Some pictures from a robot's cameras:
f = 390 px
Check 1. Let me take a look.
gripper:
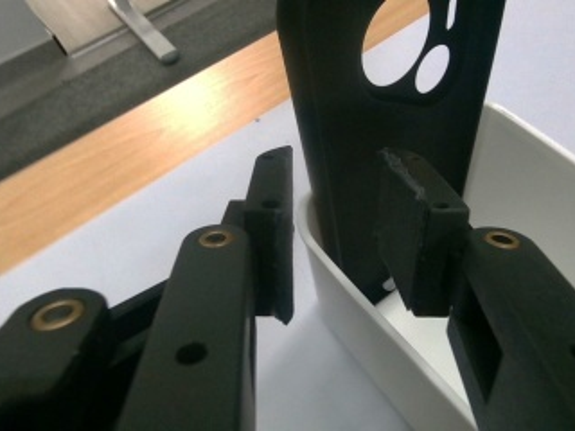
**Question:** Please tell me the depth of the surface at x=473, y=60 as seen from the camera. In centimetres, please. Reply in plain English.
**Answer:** Seen from the camera, the surface at x=473, y=60 lies at a depth of 14 centimeters.

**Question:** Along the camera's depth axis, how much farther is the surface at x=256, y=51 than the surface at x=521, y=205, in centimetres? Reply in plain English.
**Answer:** In this image, the surface at x=256, y=51 is behind the surface at x=521, y=205 by roughly 20 centimeters.

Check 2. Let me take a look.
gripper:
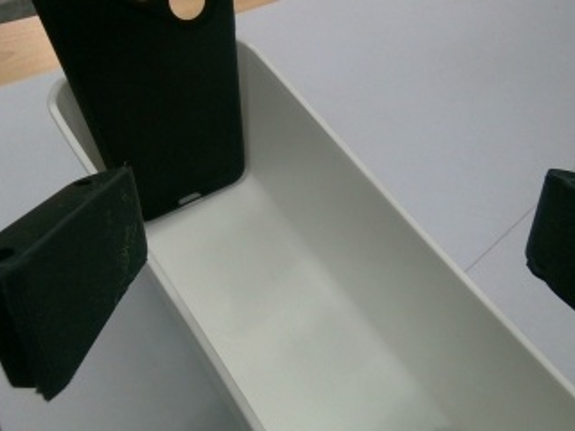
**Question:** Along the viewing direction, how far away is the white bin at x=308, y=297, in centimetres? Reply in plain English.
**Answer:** The white bin at x=308, y=297 appears at a camera distance of 23 centimeters.

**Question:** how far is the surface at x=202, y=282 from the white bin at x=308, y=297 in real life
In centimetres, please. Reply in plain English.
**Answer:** Taking depth into account, the white bin at x=308, y=297 and the surface at x=202, y=282 are 6 centimeters apart.

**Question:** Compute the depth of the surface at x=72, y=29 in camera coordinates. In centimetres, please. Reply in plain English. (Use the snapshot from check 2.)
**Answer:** The distance from the camera to the surface at x=72, y=29 comes out to 16 centimeters.

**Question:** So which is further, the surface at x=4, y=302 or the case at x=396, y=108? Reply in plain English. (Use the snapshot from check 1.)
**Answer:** Ranking the surface at x=4, y=302 and the case at x=396, y=108 by depth, the farther comes out as the surface at x=4, y=302.

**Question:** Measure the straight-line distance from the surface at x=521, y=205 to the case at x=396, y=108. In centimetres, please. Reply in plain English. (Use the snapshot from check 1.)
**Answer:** A straight line from the surface at x=521, y=205 to the case at x=396, y=108 would be 8 centimeters long.

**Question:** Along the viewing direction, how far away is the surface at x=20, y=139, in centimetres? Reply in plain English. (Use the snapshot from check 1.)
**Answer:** The surface at x=20, y=139 sits 130 centimeters from the camera.

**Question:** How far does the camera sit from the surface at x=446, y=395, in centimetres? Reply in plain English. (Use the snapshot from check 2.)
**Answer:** The camera sees the surface at x=446, y=395 at a depth of 19 centimeters.

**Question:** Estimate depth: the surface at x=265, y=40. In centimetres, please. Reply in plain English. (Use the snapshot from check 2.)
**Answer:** The z-distance from the camera to the surface at x=265, y=40 is 35 centimeters.

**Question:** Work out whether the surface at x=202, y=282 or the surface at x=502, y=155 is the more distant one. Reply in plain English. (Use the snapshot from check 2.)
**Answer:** Of the pair the surface at x=202, y=282 and the surface at x=502, y=155, the one farther out is the surface at x=502, y=155.

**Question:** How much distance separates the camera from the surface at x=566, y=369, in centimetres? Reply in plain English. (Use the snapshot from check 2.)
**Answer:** The z-distance from the camera to the surface at x=566, y=369 is 23 centimeters.

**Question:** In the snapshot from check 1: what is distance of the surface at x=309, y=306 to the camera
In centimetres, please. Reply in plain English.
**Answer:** The surface at x=309, y=306 lies at roughly 21 centimeters from the camera.

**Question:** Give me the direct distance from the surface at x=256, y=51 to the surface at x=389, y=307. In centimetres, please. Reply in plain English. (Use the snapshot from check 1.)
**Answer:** distance from the surface at x=256, y=51 to the surface at x=389, y=307 is roughly 27 centimeters

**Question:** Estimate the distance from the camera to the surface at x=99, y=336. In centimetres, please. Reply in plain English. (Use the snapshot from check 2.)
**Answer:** The distance from the camera to the surface at x=99, y=336 is 21 centimeters.

